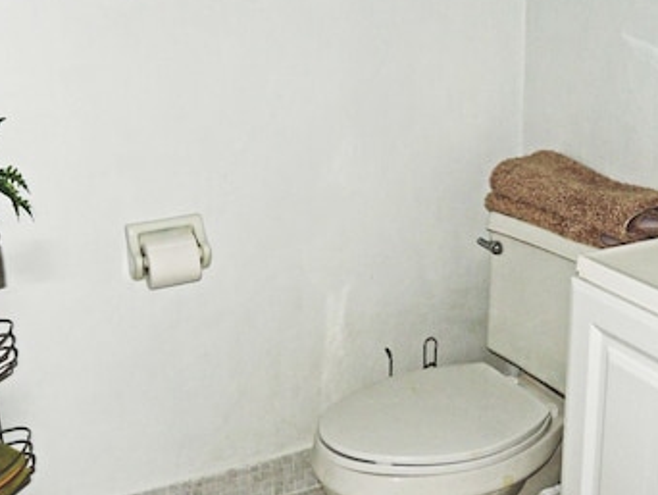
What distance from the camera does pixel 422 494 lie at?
1718 millimetres

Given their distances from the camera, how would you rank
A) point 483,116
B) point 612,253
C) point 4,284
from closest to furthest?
point 612,253 → point 4,284 → point 483,116

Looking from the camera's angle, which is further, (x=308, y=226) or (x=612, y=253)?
(x=308, y=226)

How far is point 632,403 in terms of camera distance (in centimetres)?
135

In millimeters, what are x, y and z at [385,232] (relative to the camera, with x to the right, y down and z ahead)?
(146, -40, 2215)

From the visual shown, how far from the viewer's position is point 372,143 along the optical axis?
2.13 meters

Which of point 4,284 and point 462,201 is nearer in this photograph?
point 4,284

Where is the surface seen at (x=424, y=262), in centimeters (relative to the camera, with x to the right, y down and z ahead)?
(25, 4, 228)

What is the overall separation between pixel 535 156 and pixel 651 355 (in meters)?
0.91

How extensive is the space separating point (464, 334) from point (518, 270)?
0.41 m

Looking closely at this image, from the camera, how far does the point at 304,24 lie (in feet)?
6.52

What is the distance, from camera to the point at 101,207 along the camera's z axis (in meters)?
1.92

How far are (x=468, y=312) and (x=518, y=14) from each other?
81 cm

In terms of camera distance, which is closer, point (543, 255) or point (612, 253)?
point (612, 253)

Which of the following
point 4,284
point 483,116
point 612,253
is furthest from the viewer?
point 483,116

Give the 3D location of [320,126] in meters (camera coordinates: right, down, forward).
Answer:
(-0.02, -0.29, 2.07)

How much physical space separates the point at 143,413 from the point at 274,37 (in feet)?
3.09

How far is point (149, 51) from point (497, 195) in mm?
875

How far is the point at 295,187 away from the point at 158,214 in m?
0.34

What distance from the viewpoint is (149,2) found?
6.03 ft

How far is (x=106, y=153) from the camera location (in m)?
1.89

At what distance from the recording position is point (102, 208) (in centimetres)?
192

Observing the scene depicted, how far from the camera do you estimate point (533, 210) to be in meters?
1.94
